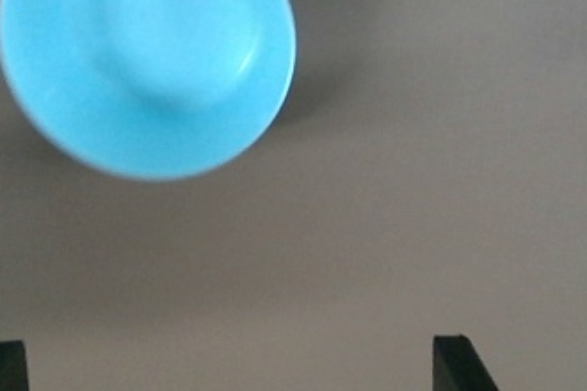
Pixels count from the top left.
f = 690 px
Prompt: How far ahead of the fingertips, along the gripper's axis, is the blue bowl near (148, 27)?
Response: 16.4 centimetres

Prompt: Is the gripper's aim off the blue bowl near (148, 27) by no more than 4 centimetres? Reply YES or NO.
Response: NO

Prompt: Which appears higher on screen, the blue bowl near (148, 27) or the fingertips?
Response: the blue bowl near (148, 27)

